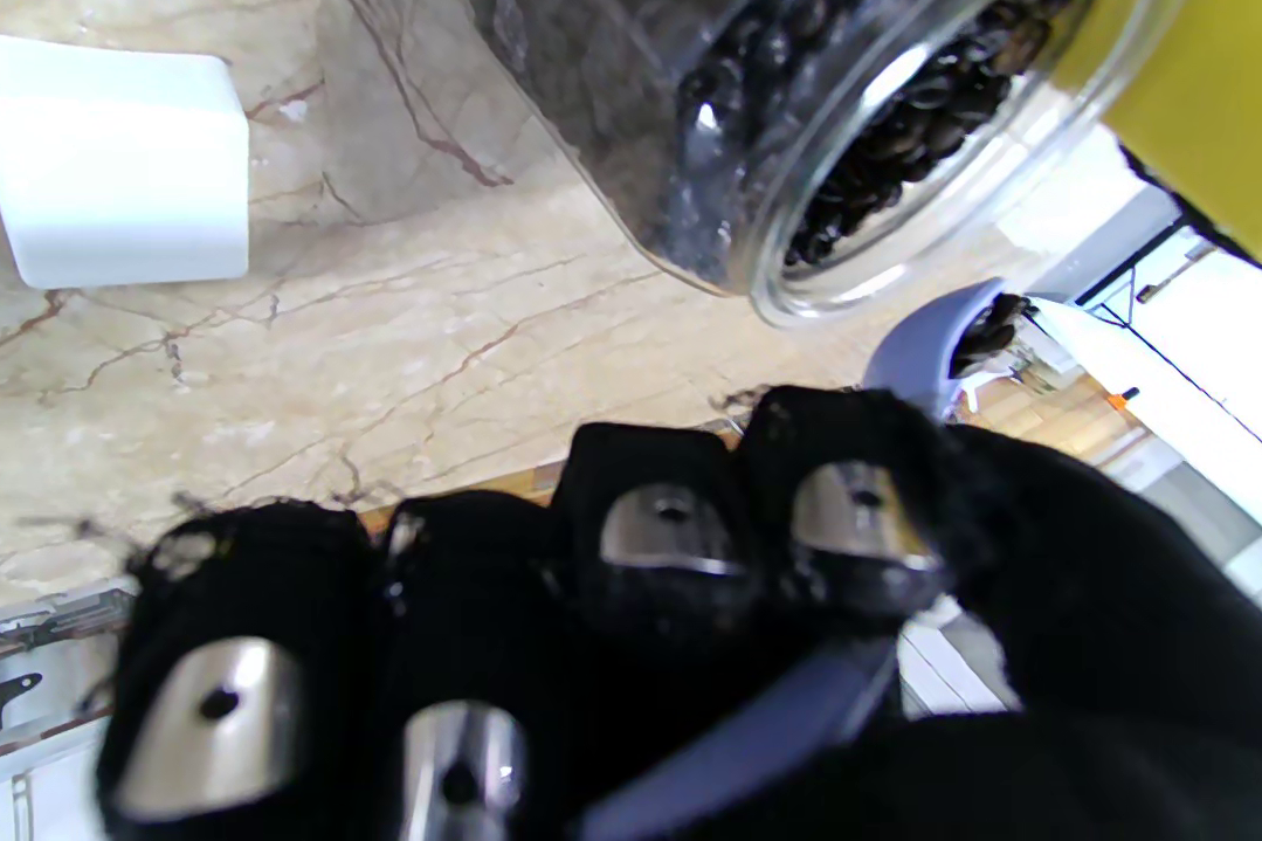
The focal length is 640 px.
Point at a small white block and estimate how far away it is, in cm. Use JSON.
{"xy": [112, 135], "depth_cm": 15.5}
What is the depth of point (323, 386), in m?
0.31
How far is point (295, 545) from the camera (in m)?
0.08
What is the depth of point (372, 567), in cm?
8.7
